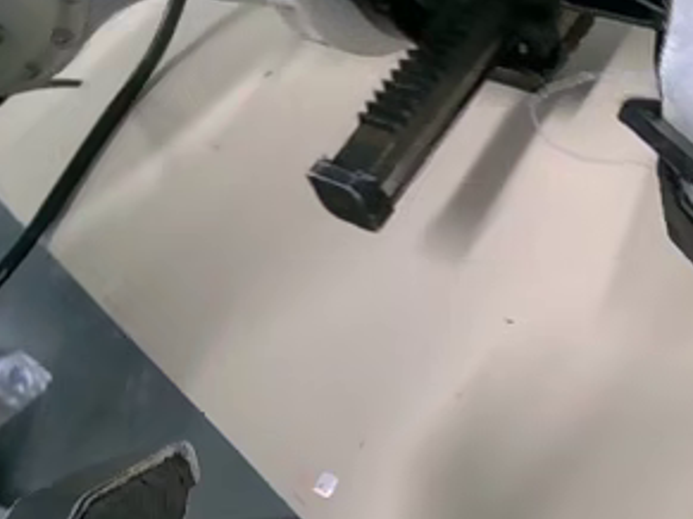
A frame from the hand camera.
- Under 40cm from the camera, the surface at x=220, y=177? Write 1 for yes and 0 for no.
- 1
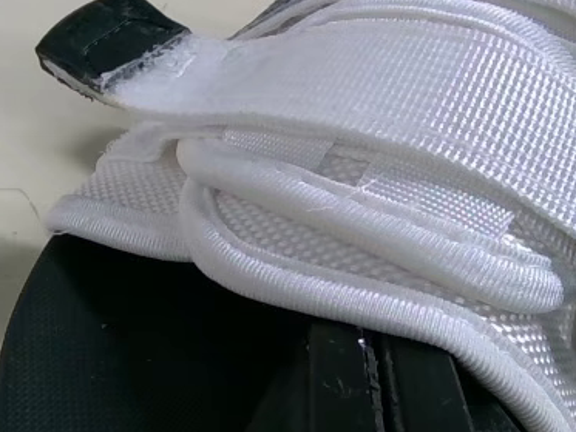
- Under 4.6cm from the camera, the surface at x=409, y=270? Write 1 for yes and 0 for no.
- 0
